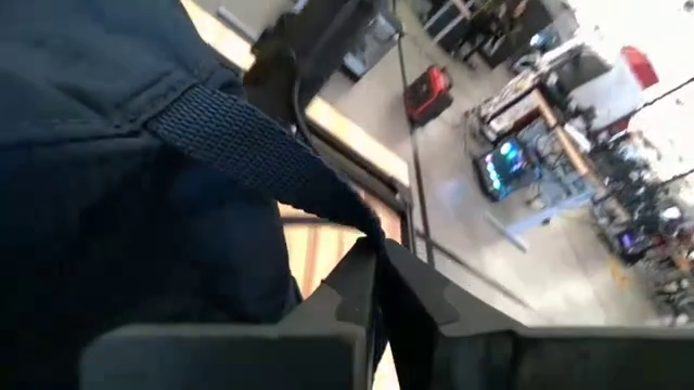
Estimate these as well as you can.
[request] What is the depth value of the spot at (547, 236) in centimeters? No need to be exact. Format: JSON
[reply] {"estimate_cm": 388}
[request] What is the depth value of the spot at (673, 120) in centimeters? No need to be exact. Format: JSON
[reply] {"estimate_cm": 322}
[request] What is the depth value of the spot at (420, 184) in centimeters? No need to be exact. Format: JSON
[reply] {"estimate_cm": 261}
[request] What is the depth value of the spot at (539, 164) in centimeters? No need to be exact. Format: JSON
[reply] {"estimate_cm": 331}
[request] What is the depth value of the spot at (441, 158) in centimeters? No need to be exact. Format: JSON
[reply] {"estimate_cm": 314}
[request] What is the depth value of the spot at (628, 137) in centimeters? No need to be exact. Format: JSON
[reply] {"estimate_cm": 329}
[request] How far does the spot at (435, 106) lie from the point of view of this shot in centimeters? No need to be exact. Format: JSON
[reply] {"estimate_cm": 295}
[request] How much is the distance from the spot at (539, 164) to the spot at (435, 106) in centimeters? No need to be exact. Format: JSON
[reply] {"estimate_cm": 122}
